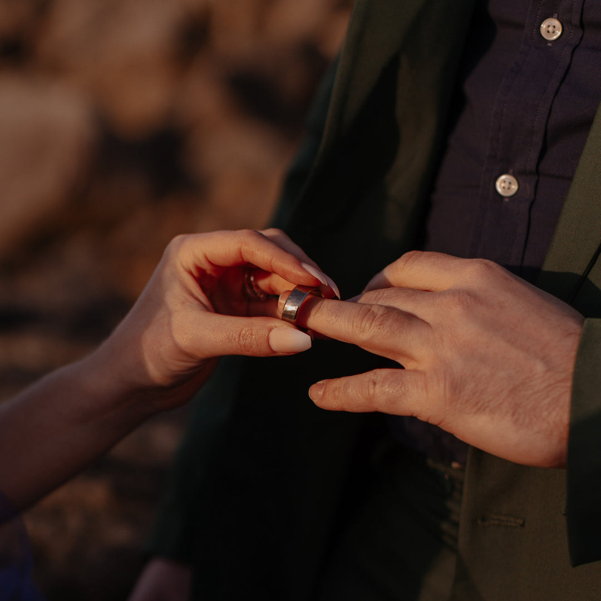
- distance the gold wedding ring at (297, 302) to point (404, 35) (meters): 0.18
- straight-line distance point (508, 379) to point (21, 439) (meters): 0.28
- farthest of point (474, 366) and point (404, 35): point (404, 35)
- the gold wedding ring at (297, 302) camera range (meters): 0.38
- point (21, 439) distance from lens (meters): 0.44
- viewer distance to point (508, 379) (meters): 0.33
